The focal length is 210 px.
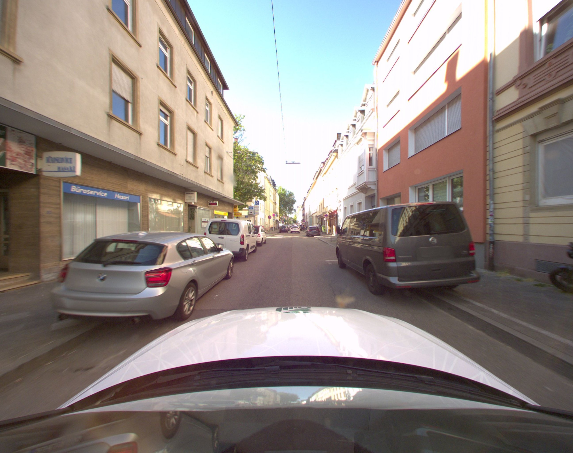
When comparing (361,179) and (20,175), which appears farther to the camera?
(361,179)

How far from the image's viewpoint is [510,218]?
5657mm

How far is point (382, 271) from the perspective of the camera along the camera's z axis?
4.25m

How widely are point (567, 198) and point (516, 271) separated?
1.90 metres

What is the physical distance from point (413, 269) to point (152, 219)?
10288 millimetres

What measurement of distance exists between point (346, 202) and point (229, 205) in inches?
476

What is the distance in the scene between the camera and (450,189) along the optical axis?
26.6 feet

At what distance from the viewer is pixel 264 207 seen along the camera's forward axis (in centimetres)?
4521

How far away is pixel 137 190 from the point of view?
8.37 metres

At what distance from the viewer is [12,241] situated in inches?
206

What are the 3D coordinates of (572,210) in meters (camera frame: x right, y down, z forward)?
(5.82, -0.31, 4.44)

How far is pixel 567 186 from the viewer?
15.4 feet

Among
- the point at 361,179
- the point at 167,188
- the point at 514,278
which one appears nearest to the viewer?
the point at 514,278

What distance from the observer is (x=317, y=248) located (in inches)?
562

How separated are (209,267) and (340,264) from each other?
15.6 feet

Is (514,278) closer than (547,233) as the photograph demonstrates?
No

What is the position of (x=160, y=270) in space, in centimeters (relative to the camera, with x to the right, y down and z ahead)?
(-199, 68, 329)

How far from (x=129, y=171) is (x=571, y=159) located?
41.2 ft

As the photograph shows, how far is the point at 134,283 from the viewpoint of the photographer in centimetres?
297

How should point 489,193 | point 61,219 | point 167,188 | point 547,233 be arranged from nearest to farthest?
point 547,233
point 61,219
point 489,193
point 167,188

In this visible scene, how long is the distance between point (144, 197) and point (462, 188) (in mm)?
11777

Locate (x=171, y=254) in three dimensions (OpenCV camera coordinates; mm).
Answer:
(-1918, 461, 3449)

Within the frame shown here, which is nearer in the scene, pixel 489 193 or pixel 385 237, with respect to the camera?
pixel 385 237
